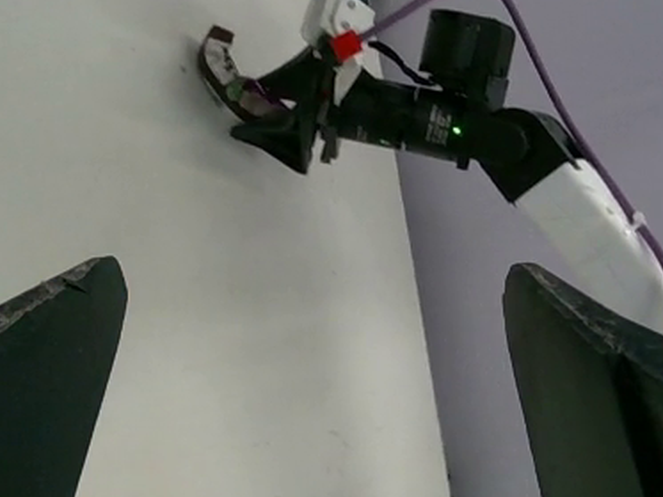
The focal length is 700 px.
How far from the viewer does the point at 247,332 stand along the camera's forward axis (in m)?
0.612

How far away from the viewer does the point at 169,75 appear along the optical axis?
0.581m

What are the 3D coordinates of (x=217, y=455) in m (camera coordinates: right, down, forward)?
(-0.089, 0.161, 0.557)

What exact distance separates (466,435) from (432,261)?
0.754ft

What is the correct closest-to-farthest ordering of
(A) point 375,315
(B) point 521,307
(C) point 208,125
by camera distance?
(B) point 521,307, (C) point 208,125, (A) point 375,315

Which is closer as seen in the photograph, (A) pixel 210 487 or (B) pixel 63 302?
(B) pixel 63 302

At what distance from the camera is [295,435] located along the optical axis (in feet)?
2.112

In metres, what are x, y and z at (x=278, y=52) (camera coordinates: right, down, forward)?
(-0.056, -0.207, 0.723)

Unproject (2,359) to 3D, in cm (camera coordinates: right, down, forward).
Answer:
(-4.6, 1.6, 9.9)

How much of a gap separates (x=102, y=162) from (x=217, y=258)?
0.134 metres

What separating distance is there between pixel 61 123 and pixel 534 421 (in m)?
0.435

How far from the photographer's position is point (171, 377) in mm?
531

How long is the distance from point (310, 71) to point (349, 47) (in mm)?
83

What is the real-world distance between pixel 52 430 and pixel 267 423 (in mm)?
510

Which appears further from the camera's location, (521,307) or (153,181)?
(153,181)

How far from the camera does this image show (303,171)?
2.058ft

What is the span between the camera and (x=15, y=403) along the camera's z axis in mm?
104

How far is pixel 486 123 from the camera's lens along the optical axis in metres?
0.538

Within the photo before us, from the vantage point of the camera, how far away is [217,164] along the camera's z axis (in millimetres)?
615

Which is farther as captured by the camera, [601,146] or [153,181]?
[601,146]

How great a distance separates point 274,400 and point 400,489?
23.7 cm

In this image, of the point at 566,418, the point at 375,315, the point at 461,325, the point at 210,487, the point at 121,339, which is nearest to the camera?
the point at 566,418

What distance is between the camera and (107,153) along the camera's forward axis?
511mm
